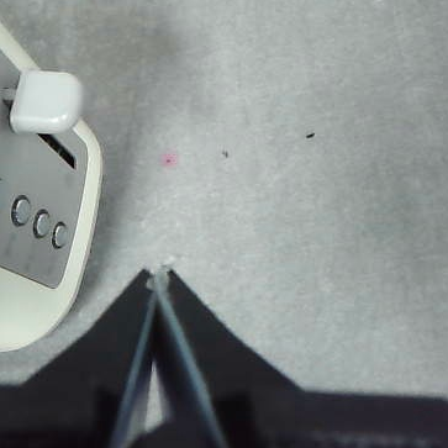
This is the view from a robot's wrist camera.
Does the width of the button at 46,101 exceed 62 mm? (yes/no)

No

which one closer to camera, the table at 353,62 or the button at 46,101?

The button is the nearer one.

